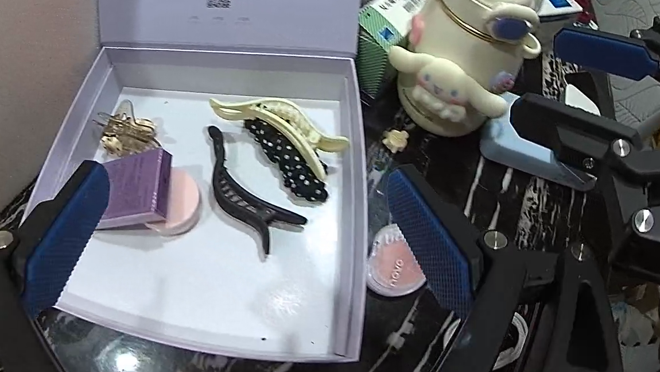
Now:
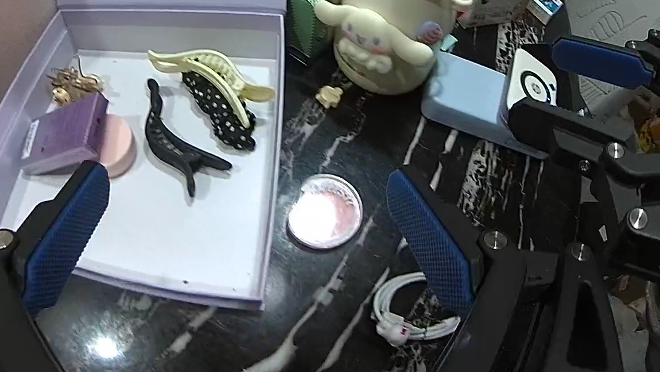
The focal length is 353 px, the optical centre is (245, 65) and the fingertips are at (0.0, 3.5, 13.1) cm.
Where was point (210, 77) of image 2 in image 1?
[280, 127]
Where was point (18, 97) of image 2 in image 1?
[64, 146]
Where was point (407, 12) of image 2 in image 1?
[483, 63]
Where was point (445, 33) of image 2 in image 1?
[513, 79]
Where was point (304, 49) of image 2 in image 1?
[370, 91]
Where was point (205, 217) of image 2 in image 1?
[280, 273]
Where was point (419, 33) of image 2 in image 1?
[494, 84]
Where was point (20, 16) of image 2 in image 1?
[61, 55]
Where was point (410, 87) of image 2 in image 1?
[472, 129]
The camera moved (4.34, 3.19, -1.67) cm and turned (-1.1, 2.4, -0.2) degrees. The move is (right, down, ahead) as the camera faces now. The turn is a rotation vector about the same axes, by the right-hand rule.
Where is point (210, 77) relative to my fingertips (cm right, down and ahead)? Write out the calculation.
Match in image 1: (280, 127)
Lens distortion: small
Corrected for the turn = (280, 127) rotated by (1.1, -2.4, 0.2) degrees = (265, 120)
Disparity in x = 265 - 210 = 55 px
Pixels from centre = 265 - 245 = 20 px
Depth = (focal length * move right - pixels from centre * move ahead) / disparity = (353 * 4.34 - 20 * (-1.67)) / 55 = (1532.02 - (-33.4)) / 55 = 1565.42 / 55 = 28.5 cm
Right of the camera = (x - centre x) * depth / focal length = (210 - 245) * 28.5 / 353 = -2.8 cm
Down from the camera = (y - centre y) * depth / focal length = (77 - 65) * 28.5 / 353 = 1.0 cm
Offset = (right, down, depth) - fingertips = (-2.8, 1.0, 28.5) - (0.0, 3.5, 13.1) = (-2.8, -2.5, 15.4) cm
Between the fingers? no
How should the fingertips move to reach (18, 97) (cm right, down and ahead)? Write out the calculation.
Match in image 1: (64, 146)
Lens distortion: too large to triangulate
Depth ~ 25.8 cm
Right of the camera ~ -19.6 cm
Down from the camera ~ 2.8 cm
Offset = (right, down, depth) - fingertips = (-19.6, 2.8, 25.8) - (0.0, 3.5, 13.1) = (-19.6, -0.7, 12.7) cm
Between the fingers? no
